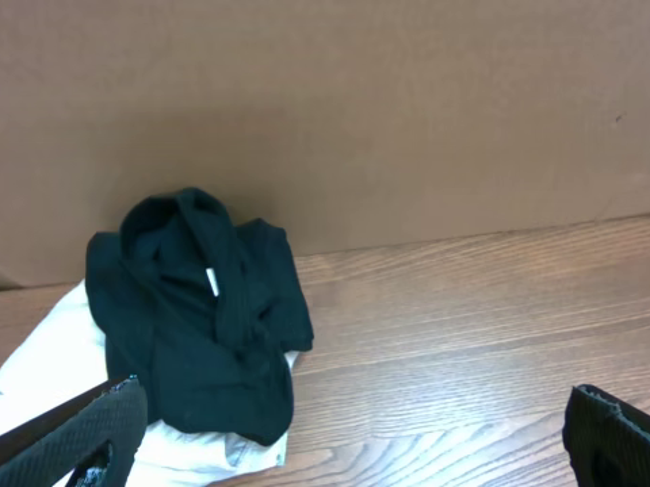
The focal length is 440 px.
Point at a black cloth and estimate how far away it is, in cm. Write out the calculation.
Position in the image: (201, 344)
Edge pixels: (167, 195), (232, 431)
Apparent span = sqrt((232 - 167)**2 + (431 - 195)**2) = 245 px
Real span ~ 23.0 cm
Distance = focal length * real span / apparent span = 440 * 23.0 / 245 = 41.3 cm
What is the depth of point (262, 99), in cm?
36.5
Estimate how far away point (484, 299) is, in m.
0.595
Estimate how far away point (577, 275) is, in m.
0.620
